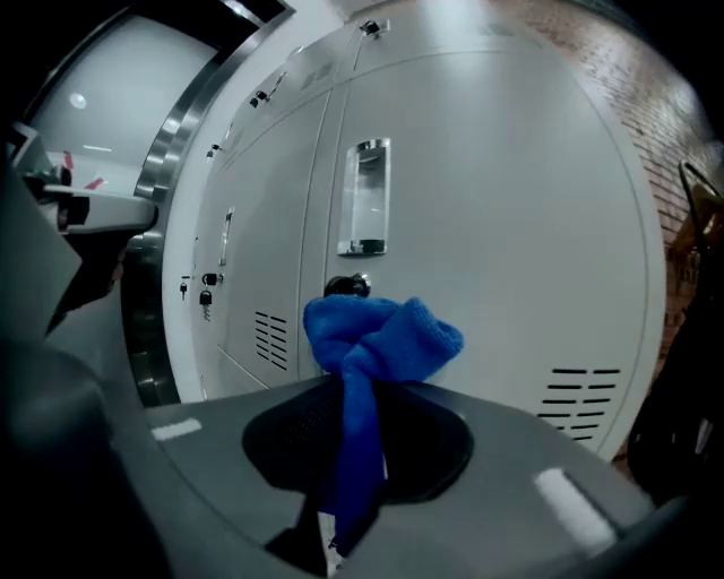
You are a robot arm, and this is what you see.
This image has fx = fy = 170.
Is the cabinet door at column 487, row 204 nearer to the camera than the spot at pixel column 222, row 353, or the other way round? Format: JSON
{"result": "cabinet door at column 487, row 204"}
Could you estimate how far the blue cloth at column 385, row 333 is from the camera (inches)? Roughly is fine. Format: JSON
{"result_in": 3}
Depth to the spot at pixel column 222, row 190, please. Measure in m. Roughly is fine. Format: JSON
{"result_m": 0.31}
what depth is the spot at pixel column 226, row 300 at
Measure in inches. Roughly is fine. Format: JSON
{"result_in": 10}
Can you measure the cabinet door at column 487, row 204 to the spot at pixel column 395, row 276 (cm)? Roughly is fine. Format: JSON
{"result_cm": 8}
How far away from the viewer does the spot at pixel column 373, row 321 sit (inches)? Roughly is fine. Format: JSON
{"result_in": 4}
